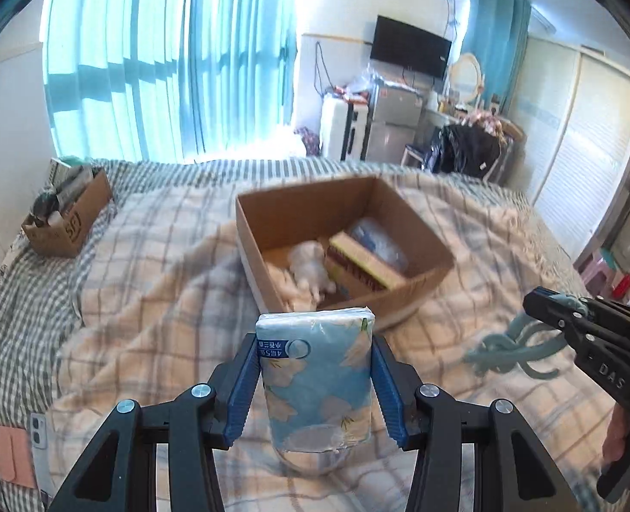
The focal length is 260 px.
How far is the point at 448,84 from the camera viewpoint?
5.892 feet

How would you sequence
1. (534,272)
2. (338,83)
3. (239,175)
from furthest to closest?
(338,83) > (239,175) > (534,272)

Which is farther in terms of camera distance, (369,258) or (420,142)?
(420,142)

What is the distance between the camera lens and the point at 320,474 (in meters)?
0.182

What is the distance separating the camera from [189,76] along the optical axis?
1.605m

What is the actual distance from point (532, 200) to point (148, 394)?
3022mm

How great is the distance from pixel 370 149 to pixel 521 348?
2027 mm

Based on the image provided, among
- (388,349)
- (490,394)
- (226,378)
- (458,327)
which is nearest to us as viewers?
(226,378)

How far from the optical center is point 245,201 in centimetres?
31.7

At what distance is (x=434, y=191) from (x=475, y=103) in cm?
235.3

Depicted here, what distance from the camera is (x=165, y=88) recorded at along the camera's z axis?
1.306m

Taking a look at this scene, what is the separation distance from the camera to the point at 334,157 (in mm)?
1928

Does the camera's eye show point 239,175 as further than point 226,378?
Yes

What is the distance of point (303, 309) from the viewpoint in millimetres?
297

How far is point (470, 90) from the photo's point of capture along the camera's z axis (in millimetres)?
1834

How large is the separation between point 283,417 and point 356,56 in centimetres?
238.8

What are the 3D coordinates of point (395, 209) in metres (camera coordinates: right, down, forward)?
(0.117, -0.068, 0.370)

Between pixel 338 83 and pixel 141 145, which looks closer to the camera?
pixel 141 145

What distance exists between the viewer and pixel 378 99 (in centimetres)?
166.9

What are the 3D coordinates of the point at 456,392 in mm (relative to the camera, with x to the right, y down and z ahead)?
(169, 159, 251)

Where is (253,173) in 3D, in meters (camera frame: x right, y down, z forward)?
(-0.139, -0.188, 0.570)

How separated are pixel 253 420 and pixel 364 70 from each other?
2.355 m

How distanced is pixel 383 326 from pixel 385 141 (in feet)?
6.397
